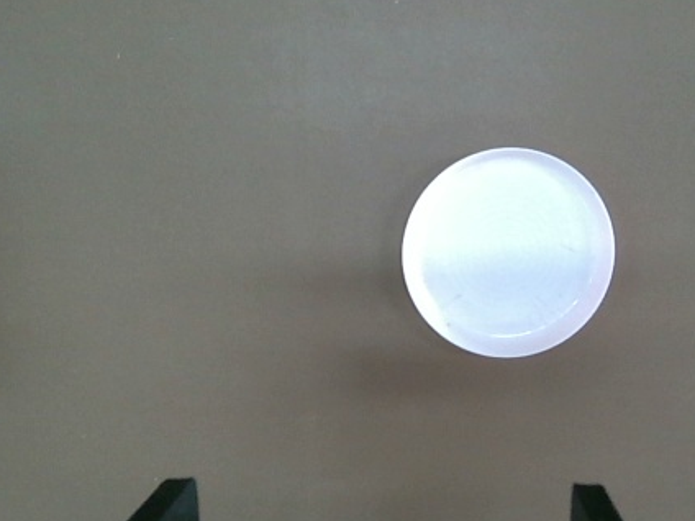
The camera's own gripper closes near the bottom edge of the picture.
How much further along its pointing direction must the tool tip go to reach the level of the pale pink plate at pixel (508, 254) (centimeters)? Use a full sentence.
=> In the pointing direction, the distance still to close between the jaws and the pale pink plate at pixel (508, 254) is 40.5 centimeters.
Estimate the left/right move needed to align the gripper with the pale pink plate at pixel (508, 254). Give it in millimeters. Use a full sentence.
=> The left/right displacement of the pale pink plate at pixel (508, 254) relative to the tool tip is 83 millimeters right.
